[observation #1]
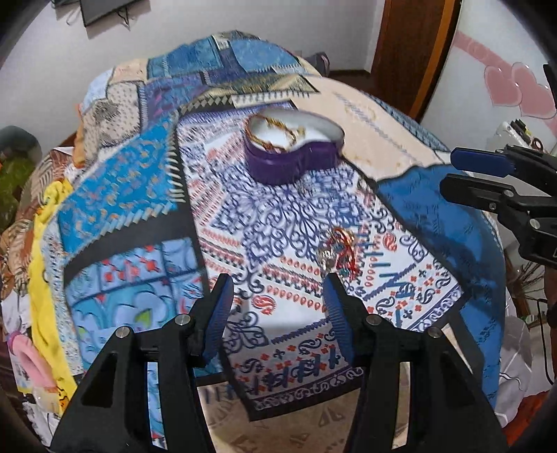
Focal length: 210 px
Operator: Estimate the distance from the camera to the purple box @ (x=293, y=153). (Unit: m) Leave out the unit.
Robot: 0.173
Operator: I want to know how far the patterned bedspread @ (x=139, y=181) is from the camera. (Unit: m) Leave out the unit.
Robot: 0.204
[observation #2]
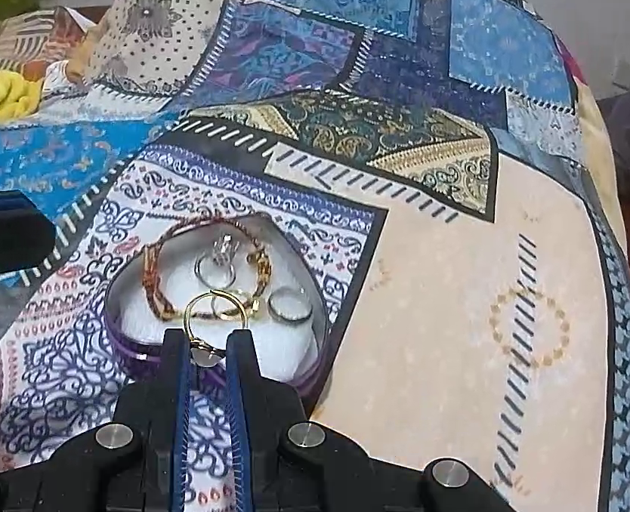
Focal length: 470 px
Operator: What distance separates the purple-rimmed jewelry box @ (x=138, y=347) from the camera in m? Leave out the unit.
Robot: 0.181
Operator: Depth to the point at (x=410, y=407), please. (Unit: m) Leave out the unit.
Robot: 0.214
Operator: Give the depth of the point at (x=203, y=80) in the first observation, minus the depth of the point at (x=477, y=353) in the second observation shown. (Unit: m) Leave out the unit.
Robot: 0.248
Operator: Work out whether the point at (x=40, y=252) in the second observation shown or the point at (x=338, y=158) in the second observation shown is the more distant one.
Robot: point at (x=338, y=158) in the second observation shown
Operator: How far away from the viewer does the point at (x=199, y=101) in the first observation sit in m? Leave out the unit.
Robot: 0.258
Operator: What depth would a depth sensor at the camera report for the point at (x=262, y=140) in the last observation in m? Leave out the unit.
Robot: 0.316
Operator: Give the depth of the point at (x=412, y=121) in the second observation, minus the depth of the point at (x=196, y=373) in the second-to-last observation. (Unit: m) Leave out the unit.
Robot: 0.245
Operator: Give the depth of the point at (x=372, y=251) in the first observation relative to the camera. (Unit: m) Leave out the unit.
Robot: 0.153
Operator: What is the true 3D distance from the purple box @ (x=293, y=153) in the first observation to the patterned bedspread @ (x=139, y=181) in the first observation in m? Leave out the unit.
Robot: 0.175
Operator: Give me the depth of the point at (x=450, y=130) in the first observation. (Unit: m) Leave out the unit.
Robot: 0.797
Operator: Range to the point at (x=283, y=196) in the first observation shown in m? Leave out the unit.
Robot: 0.188
